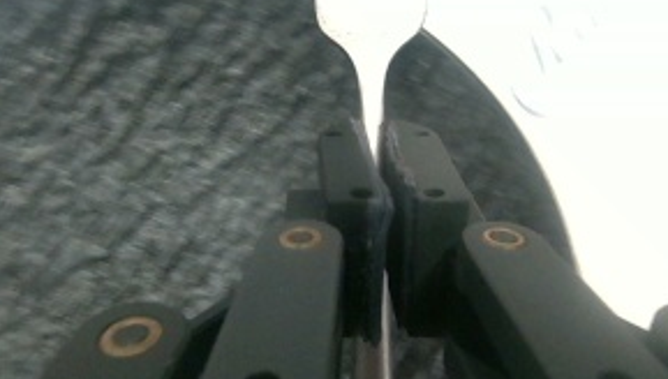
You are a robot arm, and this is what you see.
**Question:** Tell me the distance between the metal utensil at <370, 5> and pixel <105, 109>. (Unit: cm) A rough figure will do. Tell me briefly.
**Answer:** Best guess: 8 centimeters.

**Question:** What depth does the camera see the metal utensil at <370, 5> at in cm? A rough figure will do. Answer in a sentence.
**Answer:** The metal utensil at <370, 5> sits about 11 centimeters away.

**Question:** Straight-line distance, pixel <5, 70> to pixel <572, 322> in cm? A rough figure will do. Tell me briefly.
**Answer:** About 15 centimeters, straight-line.

